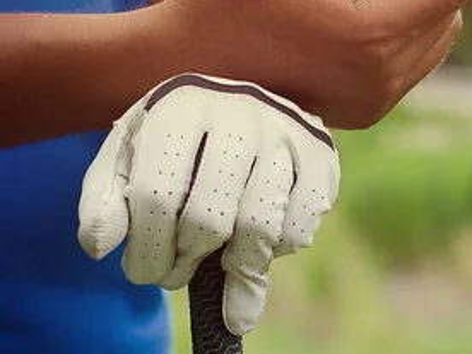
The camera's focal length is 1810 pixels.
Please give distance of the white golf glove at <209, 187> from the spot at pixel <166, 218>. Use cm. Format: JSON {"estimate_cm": 2.2}
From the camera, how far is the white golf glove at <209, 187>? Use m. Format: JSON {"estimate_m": 0.751}
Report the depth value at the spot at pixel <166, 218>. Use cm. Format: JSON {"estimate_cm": 75.4}
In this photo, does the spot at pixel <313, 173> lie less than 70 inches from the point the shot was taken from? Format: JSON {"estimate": true}
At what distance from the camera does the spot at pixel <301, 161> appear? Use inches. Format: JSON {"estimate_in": 30.6}
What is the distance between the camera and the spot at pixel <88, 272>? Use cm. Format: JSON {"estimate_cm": 96.2}
